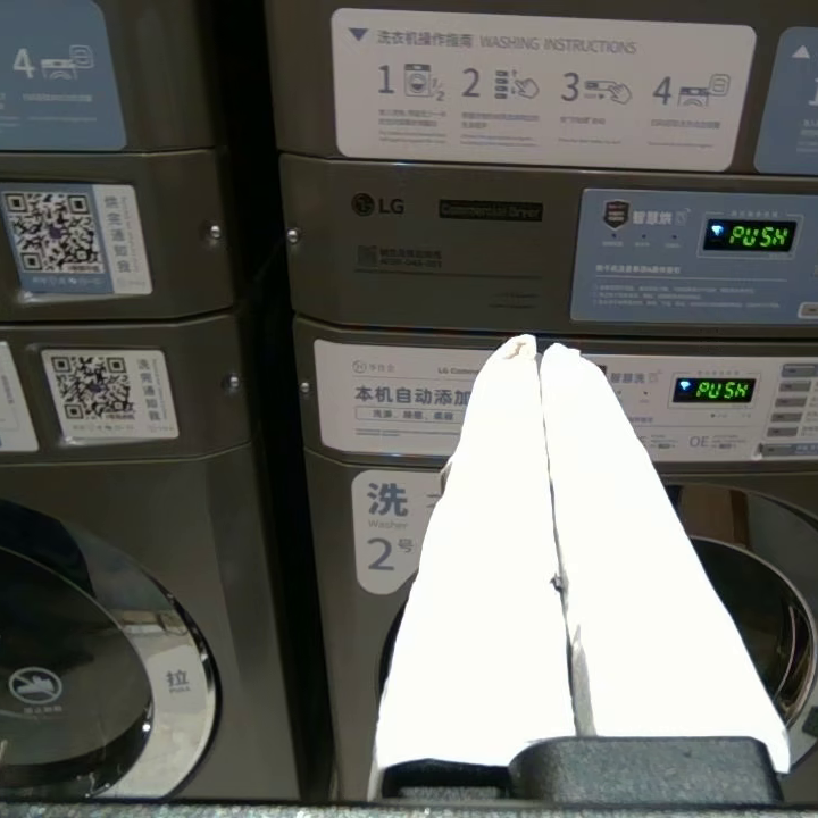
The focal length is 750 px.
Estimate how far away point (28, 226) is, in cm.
55.3
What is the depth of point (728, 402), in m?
0.640
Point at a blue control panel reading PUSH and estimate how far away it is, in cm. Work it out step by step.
Pixel: (689, 257)
Opposite edges: (756, 323), (759, 194)
Size in the image = √((759 - 756)² + (323 - 194)²) = 129 px
Real size ≈ 10.3 cm
Depth = focal length · real size / size in the image = 750 · 10.3 / 129 = 59.9 cm
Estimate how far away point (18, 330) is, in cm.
59.0
